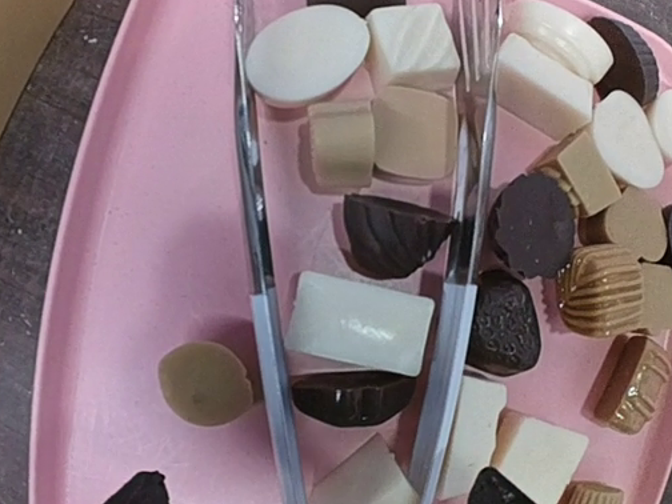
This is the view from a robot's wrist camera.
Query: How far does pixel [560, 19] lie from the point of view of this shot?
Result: 0.119 m.
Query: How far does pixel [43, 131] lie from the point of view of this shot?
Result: 0.127 m.
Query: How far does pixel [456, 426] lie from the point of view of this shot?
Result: 0.111 m.
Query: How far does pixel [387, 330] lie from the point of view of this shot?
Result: 0.115 m.
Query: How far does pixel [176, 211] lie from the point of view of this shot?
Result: 0.127 m.
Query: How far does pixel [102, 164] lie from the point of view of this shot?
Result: 0.123 m.
